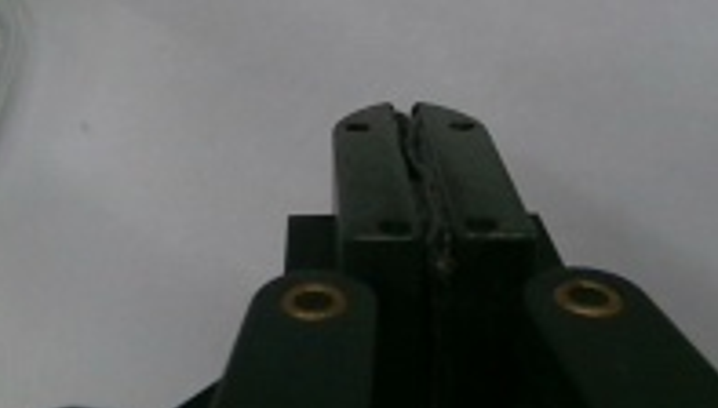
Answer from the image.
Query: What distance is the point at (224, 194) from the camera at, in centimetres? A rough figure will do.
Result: 17
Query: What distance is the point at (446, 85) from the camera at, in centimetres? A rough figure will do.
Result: 17
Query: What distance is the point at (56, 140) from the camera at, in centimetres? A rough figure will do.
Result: 17
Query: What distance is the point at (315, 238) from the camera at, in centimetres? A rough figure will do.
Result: 9
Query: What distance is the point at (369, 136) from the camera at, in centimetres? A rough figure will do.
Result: 11
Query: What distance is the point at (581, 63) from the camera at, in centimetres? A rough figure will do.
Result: 17
